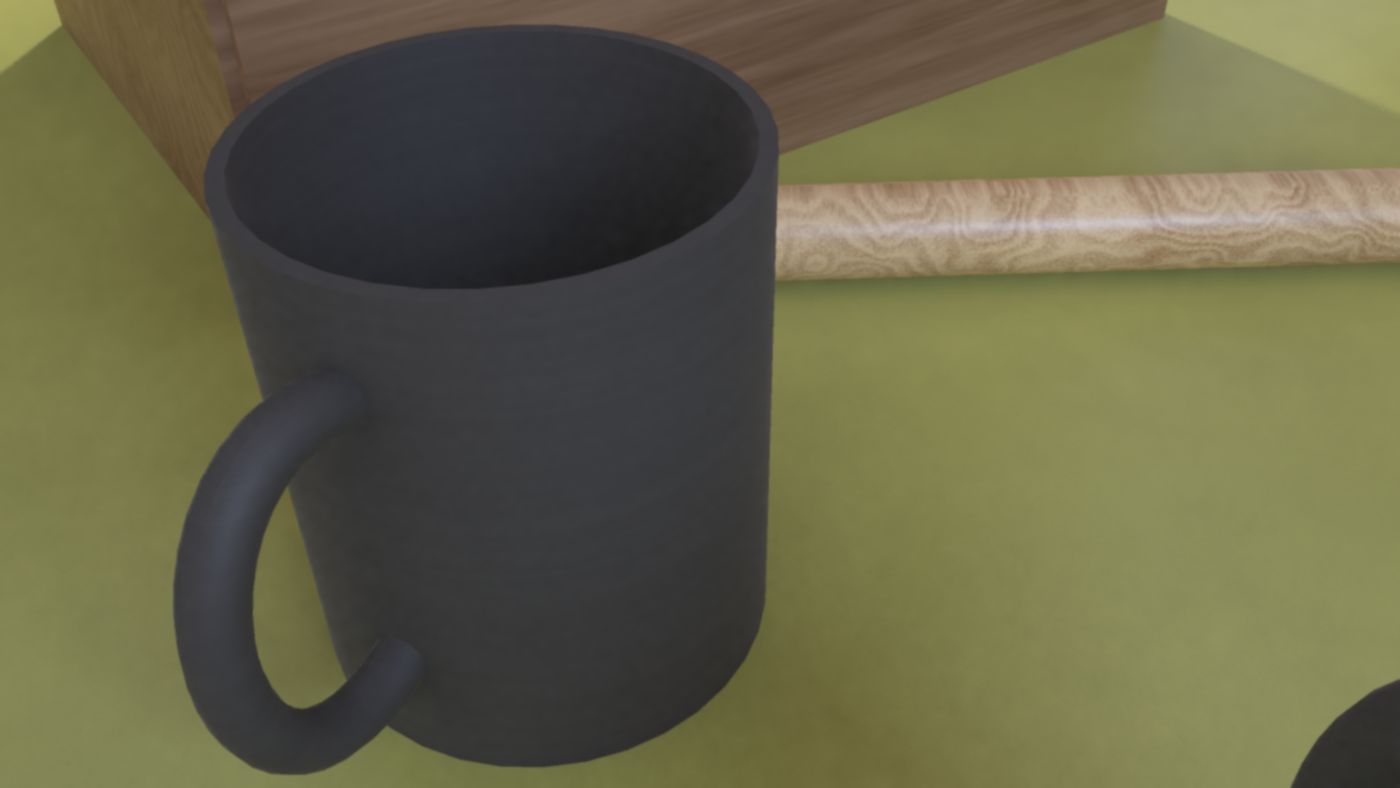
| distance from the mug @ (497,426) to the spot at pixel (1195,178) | 23.0 cm |
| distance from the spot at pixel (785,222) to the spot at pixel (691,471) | 14.2 cm |
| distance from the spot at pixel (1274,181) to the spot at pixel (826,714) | 19.5 cm |
